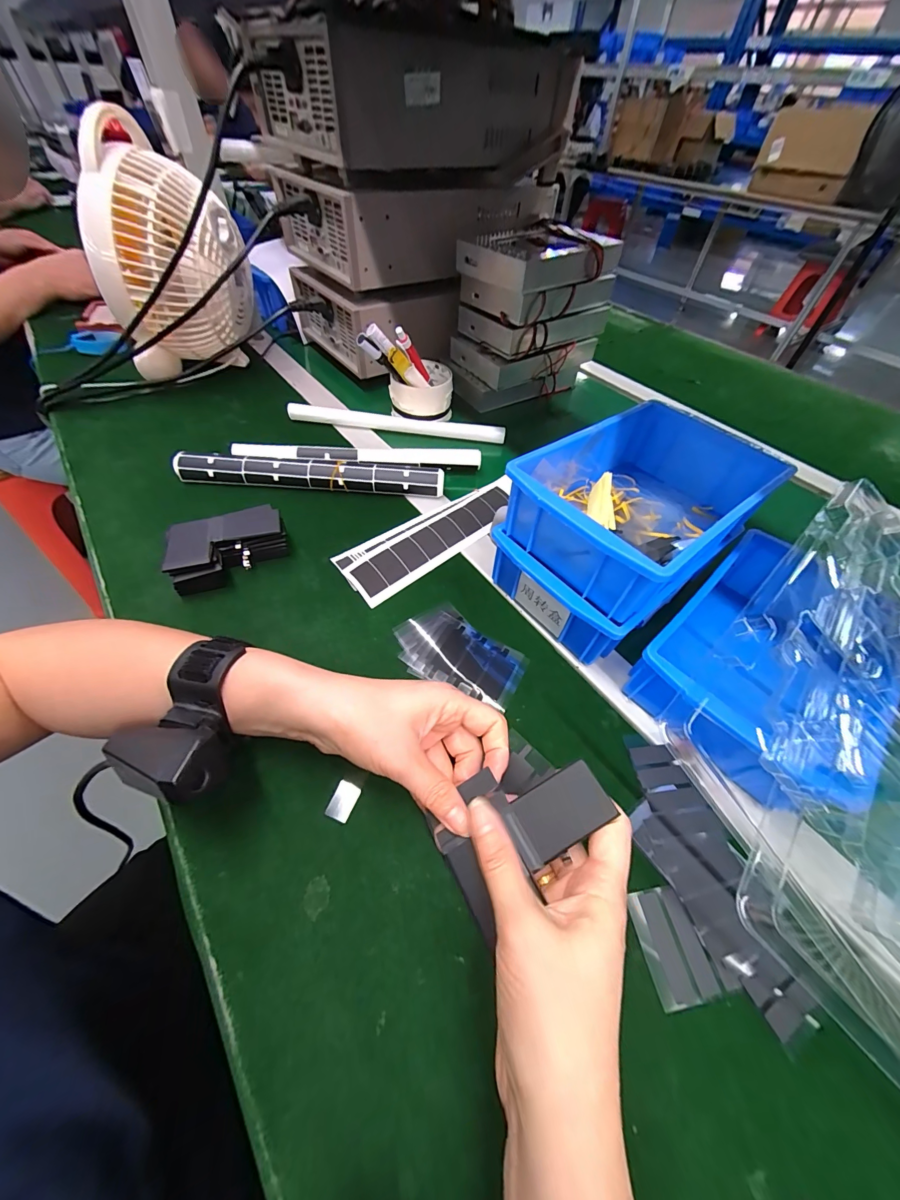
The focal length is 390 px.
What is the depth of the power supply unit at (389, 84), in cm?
48.8
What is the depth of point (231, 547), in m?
0.339
